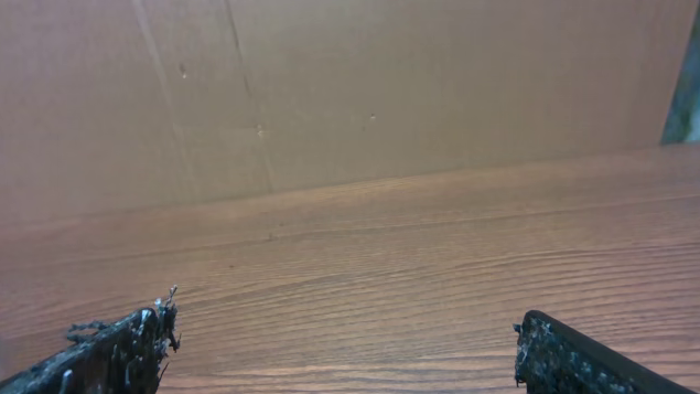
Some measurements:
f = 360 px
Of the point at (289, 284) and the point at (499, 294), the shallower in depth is the point at (499, 294).
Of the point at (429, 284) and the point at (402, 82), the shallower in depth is the point at (429, 284).
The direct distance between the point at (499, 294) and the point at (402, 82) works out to 0.357 meters.
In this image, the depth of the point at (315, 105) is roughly 0.584 meters.
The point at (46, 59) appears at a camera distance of 0.563 meters.
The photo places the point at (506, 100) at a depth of 0.572 meters.
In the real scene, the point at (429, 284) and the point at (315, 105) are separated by 0.348 meters, point to point.
